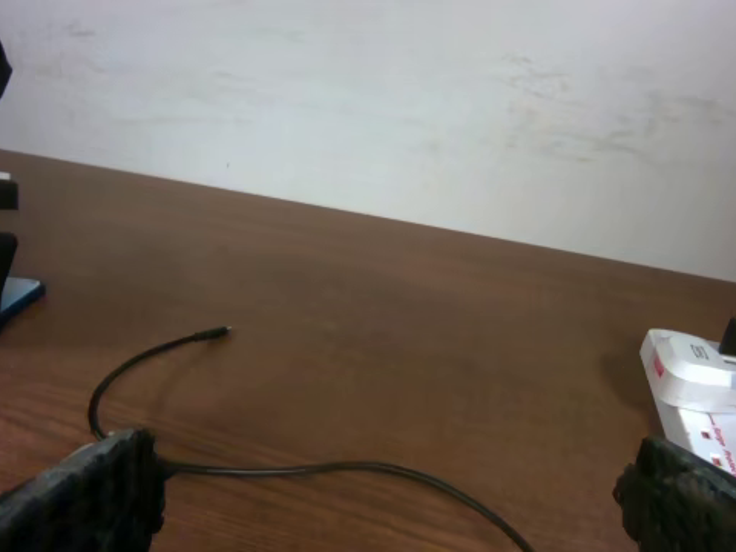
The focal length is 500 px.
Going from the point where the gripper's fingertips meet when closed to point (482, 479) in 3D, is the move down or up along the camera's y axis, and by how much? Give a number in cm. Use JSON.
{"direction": "down", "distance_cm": 8.9}

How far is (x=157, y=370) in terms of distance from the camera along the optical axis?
36.2cm

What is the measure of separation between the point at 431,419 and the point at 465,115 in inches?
14.29

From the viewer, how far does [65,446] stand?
30.1cm

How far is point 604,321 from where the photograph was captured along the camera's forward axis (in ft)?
1.526

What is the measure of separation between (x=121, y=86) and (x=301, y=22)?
0.847 feet

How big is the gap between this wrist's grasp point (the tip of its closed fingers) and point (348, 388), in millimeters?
269

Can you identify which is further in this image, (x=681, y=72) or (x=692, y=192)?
(x=692, y=192)

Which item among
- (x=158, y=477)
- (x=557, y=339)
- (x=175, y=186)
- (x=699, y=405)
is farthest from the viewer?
(x=175, y=186)

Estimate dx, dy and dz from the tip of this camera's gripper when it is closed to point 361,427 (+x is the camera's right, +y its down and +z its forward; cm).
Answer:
(-1.0, 6.5, 23.4)

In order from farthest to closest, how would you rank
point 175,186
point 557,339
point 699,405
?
point 175,186, point 557,339, point 699,405

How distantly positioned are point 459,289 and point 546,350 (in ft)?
0.367

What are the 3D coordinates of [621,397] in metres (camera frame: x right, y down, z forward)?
(0.196, 0.094, 0.370)

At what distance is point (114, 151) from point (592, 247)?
64.3 centimetres

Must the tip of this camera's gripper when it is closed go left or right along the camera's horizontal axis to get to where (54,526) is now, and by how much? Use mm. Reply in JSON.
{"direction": "left", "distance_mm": 49}

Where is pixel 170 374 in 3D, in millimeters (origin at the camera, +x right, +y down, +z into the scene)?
(-138, 70, 360)

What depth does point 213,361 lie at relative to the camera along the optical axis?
376 millimetres

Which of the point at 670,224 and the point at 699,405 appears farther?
the point at 670,224

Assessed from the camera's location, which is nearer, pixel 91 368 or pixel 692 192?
pixel 91 368

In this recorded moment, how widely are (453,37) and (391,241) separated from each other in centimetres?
23.2

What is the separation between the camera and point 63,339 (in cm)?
38.4

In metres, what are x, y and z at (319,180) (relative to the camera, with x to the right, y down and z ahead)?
(-0.060, -0.122, 0.640)

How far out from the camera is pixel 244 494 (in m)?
0.279

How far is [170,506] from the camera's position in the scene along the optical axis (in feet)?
0.888

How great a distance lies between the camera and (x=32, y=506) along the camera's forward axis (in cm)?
6.8

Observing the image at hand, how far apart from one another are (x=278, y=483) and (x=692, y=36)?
0.549 m

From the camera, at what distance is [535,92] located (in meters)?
0.530
